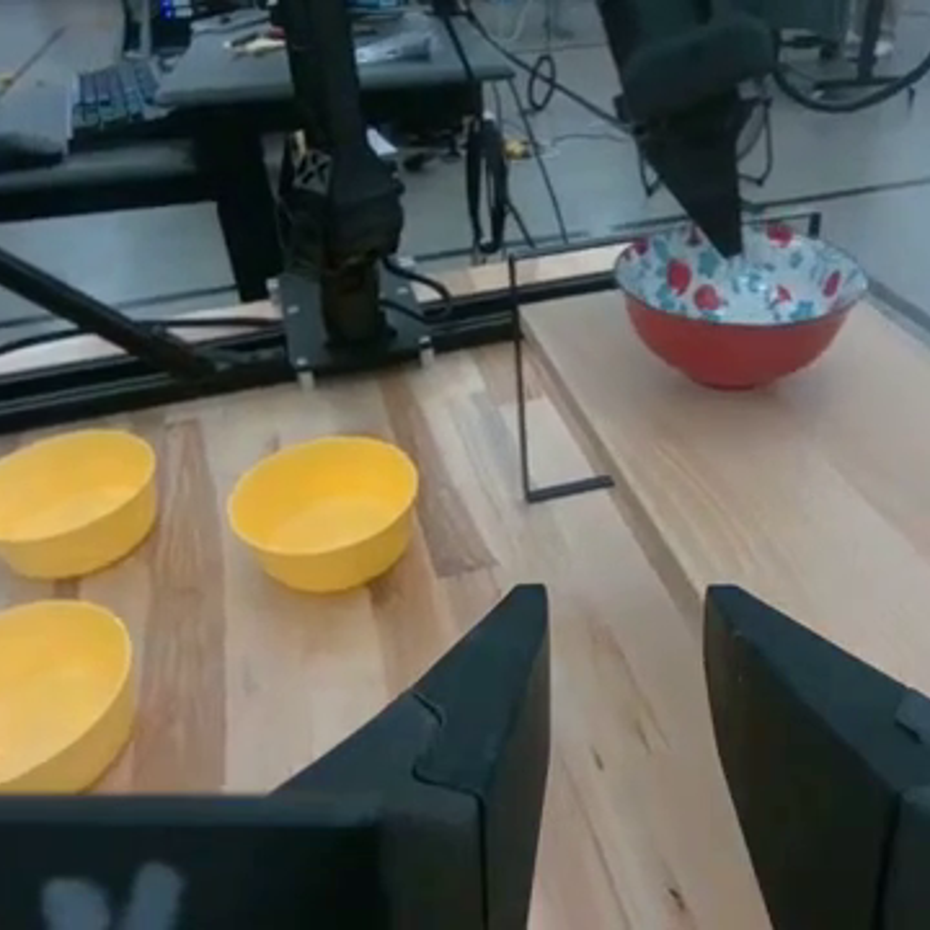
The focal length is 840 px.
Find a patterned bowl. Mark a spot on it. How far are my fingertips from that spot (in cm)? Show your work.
Where the fingertips would meet: at (627, 612), depth ≈ 10.9 cm
Patterned bowl: at (804, 285), depth ≈ 42.5 cm
Ahead = object depth - fingertip depth = 42.5 - 10.9 = 31.6 cm
Right of the fingertips ≈ 12.1 cm
Down from the fingertips ≈ -11.2 cm
Straight-line distance = √(ahead² + right² + down²) = √(31.6² + 12.1² + (-11.2)²) = 35.6 cm
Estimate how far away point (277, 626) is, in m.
0.503
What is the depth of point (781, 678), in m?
0.078
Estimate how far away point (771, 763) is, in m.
0.082
